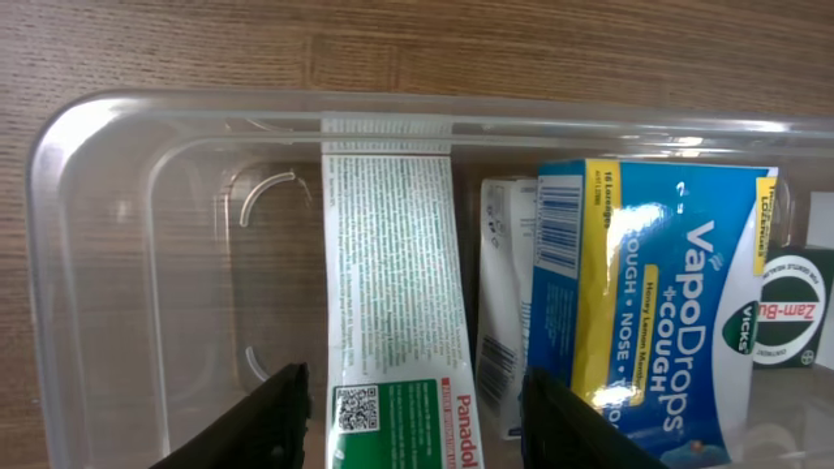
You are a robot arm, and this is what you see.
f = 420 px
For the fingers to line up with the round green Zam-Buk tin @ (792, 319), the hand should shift 7.3 in to the right.
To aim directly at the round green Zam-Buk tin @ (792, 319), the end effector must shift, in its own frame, down.
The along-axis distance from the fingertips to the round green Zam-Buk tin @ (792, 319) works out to 3.9 in.
